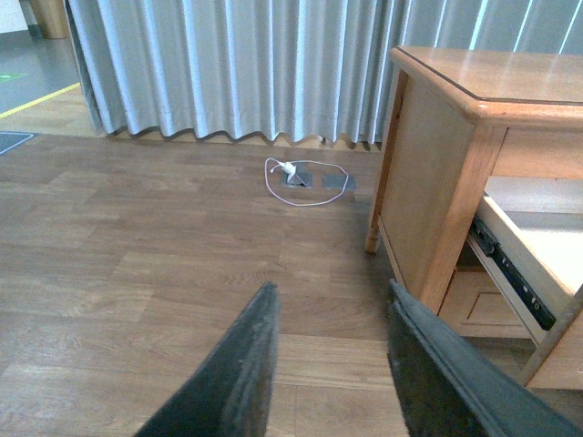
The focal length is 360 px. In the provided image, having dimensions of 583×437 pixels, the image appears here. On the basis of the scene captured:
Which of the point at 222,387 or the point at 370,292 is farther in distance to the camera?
the point at 370,292

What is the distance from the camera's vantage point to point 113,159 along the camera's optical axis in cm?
145.4

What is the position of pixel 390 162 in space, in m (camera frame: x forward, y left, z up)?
(0.821, -0.224, 0.139)

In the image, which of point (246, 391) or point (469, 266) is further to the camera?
point (469, 266)

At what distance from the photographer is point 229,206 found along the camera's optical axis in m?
1.194

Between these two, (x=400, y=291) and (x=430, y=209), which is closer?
(x=400, y=291)

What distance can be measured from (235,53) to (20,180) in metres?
0.918

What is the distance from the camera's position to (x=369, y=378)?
679mm

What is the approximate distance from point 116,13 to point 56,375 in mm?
1299

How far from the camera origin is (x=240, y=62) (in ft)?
4.770

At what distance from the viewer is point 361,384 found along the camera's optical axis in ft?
2.188

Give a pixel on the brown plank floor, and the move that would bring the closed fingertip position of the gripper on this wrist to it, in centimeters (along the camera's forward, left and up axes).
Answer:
(138, 272), offset (81.1, 39.5, -10.2)

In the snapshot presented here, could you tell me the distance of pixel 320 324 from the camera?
0.791 metres

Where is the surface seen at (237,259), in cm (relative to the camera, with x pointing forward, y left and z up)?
(97.2, 14.4, -9.4)

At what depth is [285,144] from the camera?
5.467 ft

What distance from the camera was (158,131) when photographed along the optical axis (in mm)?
1705

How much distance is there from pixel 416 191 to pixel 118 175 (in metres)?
1.128

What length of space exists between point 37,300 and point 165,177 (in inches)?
25.30
